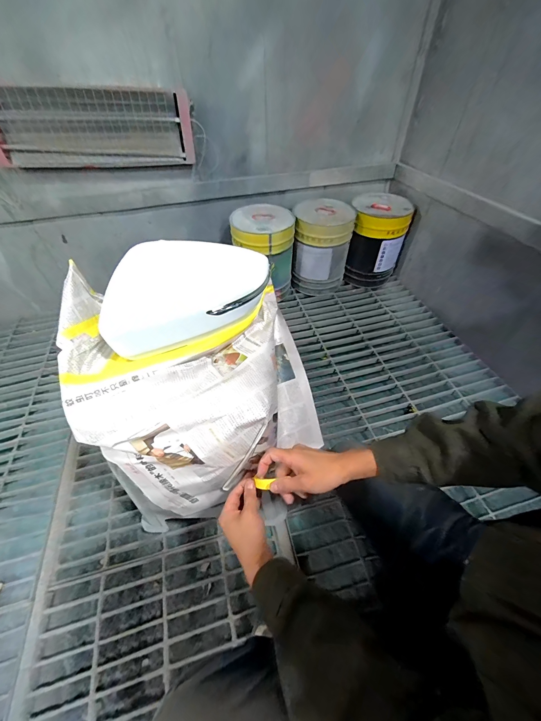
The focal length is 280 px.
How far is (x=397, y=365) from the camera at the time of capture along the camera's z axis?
3.539 feet

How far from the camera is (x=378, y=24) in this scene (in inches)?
32.36

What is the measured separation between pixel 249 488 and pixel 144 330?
307 millimetres

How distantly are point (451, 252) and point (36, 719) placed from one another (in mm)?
1766

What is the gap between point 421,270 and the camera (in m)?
1.307

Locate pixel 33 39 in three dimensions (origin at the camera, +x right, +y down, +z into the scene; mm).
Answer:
(-630, -854, 744)

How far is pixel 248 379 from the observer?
44.7cm

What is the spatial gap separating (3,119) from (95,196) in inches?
10.47

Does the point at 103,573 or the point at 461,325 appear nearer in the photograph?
the point at 103,573

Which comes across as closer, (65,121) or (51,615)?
(51,615)

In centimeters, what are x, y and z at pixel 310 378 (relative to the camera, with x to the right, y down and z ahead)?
(15.1, 6.6, 104.6)

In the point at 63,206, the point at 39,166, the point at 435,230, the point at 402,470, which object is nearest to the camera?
the point at 402,470

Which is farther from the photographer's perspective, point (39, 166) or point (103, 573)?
point (39, 166)

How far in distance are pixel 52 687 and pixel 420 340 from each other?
138.1 cm

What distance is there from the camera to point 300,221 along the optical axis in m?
1.097

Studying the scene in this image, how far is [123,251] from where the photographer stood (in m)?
1.179

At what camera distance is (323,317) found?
124.9 centimetres

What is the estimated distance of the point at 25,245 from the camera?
107.1cm

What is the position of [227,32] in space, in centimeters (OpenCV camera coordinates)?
(-12.6, -96.6, 82.5)

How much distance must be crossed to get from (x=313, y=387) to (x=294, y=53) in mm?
1051

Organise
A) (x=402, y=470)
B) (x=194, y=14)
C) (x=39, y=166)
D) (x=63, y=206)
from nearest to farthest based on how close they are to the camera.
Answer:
(x=402, y=470), (x=194, y=14), (x=39, y=166), (x=63, y=206)

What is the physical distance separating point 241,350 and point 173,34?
3.206 ft

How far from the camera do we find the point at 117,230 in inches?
43.74
